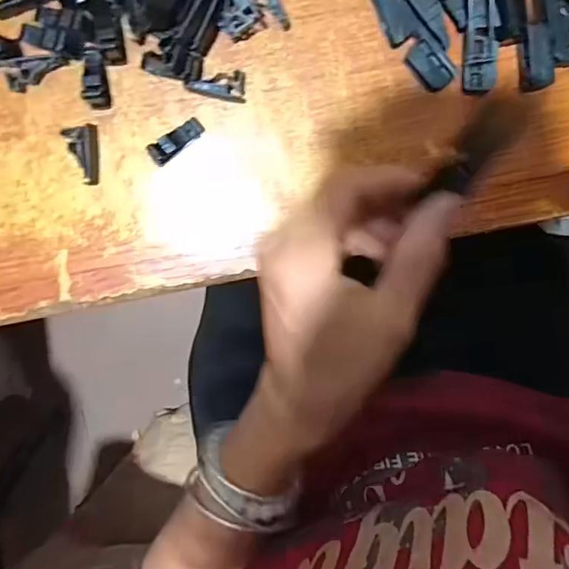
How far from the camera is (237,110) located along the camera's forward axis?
25.3 cm

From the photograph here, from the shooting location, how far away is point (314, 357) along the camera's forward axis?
0.195 metres

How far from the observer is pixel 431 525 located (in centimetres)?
22.2

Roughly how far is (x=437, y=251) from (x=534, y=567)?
0.407 ft

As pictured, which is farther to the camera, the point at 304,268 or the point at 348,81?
the point at 348,81

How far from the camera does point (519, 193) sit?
263 millimetres

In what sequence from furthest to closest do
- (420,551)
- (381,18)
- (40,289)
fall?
1. (40,289)
2. (381,18)
3. (420,551)

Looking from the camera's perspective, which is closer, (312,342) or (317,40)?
(312,342)

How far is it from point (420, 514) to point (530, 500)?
4.7 centimetres

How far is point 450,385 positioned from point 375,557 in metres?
0.155

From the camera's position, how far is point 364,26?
0.807 ft

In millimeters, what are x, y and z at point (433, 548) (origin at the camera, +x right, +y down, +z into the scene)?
(62, 107, 213)

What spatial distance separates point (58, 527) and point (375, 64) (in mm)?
841

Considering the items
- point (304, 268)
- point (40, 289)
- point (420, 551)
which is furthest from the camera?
point (40, 289)

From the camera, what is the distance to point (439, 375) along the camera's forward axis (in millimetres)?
356

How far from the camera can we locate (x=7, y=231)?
0.858 ft

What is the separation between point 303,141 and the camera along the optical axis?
10.13 inches

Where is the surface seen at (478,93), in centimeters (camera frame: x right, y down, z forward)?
(10.3, -10.1, 24.8)

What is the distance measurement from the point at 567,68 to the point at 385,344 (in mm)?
190

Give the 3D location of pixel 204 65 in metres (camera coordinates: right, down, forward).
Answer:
(-0.041, -0.115, 0.248)

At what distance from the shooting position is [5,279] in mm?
267

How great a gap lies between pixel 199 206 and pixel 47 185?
79 mm

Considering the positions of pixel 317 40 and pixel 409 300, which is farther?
pixel 317 40
